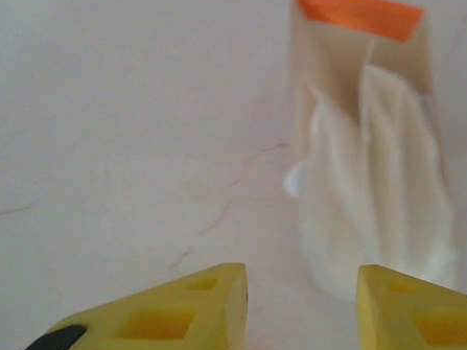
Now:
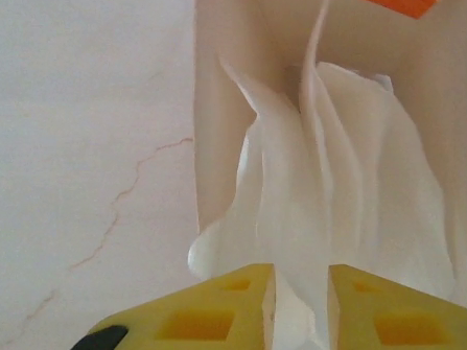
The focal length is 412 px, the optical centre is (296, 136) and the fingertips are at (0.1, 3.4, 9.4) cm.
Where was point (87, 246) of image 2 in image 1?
[211, 218]
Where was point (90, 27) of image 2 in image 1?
[219, 70]
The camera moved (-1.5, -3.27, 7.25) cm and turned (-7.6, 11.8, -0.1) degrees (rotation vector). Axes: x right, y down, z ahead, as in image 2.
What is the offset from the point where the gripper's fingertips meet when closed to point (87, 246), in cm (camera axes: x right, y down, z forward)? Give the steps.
Same point in image 1: (211, 218)
Lens distortion: small
Without the rotation = (211, 218) rotated by (7.6, -11.8, 0.1) degrees = (119, 165)
Shift in y = 165 − 246 = -81 px
Pixels from centre = 165 − 136 = 29 px
Depth = (focal length × move down − pixels from centre × move ahead) / shift = (412 × (-3.27) − 29 × 7.25) / (-81) = (-1347.24 − 210.25) / (-81) = -1557.49 / (-81) = 19.2 cm
Right of the camera = (x − centre x) × depth / focal length = (87 − 296) × 19.2 / 412 = -9.7 cm
Down from the camera = (y − centre y) × depth / focal length = (246 − 136) × 19.2 / 412 = 5.1 cm
Offset = (right, down, depth) − fingertips = (-9.7, 5.1, 19.2) − (0.1, 3.4, 9.4) = (-9.8, 1.7, 9.8) cm
Would closing now pinch that exact spot? no
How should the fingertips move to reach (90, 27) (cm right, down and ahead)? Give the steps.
Same point in image 1: (219, 70)
Lens distortion: small
Without the rotation = (219, 70) rotated by (7.6, -11.8, 0.1) degrees = (122, 6)
Shift in x = 122 − 90 = 32 px
Pixels from centre = 122 − 296 = -174 px
Depth = (focal length × move right − pixels from centre × move ahead) / shift = (412 × (-1.5) − (-174) × 7.25) / 32 = (-618 − (-1261.5)) / 32 = 643.5 / 32 = 20.1 cm
Right of the camera ≈ -10.2 cm
Down from the camera ≈ -5.4 cm
Offset = (right, down, depth) − fingertips = (-10.2, -5.4, 20.1) − (0.1, 3.4, 9.4) = (-10.3, -8.8, 10.7) cm
Would closing now pinch that exact spot? no
